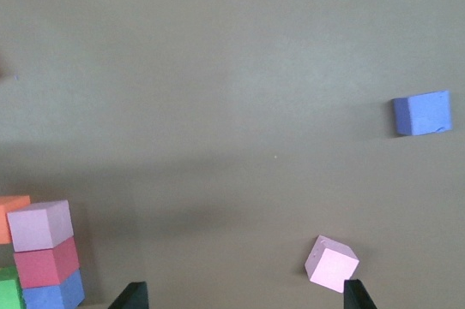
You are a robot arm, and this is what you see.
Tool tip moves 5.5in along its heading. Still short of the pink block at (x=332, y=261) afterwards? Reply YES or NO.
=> YES
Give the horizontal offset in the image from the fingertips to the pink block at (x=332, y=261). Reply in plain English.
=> Best guess: 4.5in to the right.
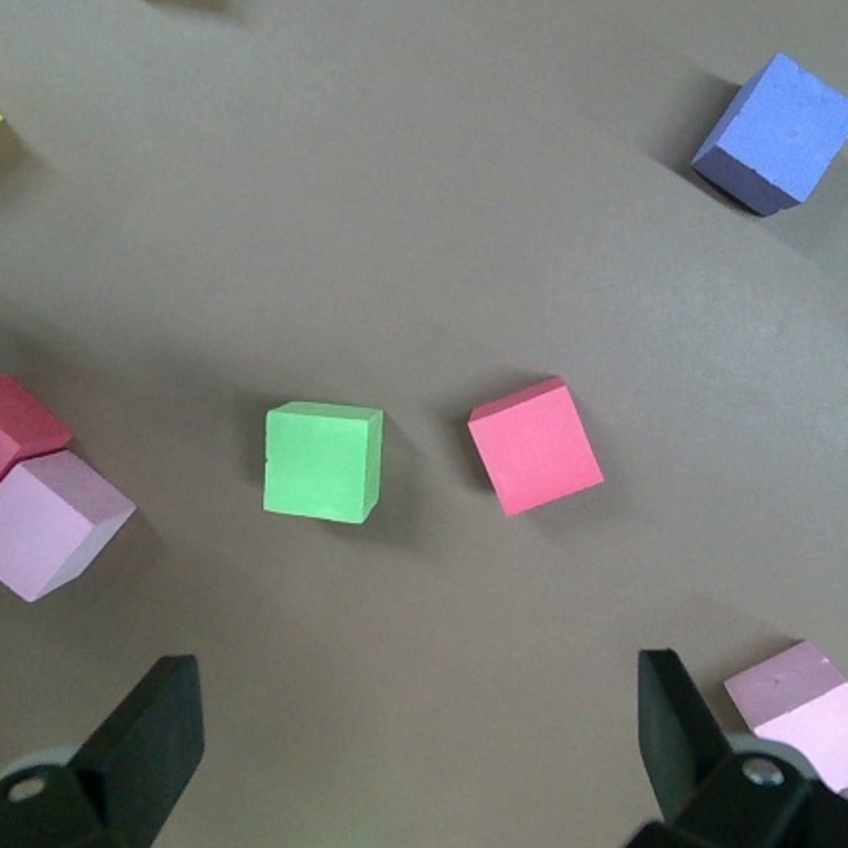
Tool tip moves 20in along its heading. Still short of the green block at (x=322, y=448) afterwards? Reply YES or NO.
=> NO
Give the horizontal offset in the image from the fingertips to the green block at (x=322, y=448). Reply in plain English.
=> Best guess: 2.8in to the left.
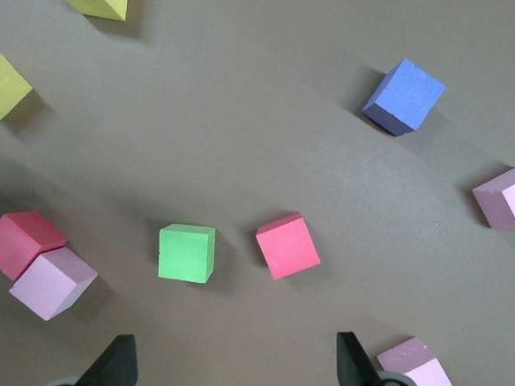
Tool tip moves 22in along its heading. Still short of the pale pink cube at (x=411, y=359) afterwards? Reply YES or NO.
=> NO
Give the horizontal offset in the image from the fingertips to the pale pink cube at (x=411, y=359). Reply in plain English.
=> Best guess: 8.1in to the right.
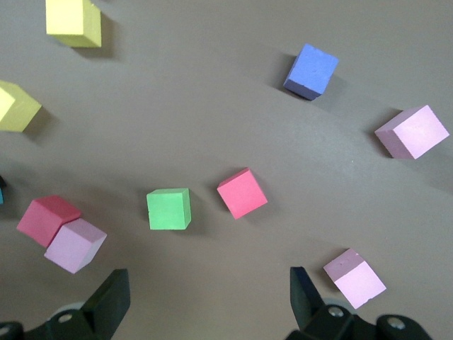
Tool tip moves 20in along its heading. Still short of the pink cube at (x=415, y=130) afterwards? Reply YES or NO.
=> NO
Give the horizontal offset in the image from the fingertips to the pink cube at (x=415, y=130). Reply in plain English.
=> Best guess: 11.9in to the right.
